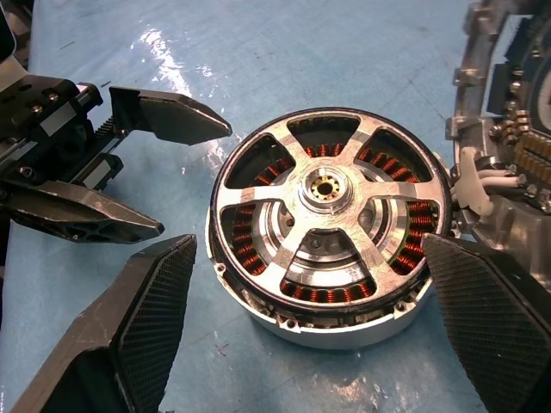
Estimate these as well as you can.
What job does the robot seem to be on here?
Motor assembly or disassembly
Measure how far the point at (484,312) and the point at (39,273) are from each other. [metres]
~0.224 metres
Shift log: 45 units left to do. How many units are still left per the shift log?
45 units
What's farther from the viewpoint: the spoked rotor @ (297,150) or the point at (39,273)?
The point at (39,273) is further.
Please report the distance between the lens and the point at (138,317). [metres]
About 0.066 metres.
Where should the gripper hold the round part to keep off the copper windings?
By its outer rim
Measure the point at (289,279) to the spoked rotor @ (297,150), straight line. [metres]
About 0.049 metres, straight-line.
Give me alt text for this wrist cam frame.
A round motor with a spoked silver top and copper windings sits on a blue surface among black gripper fingers.
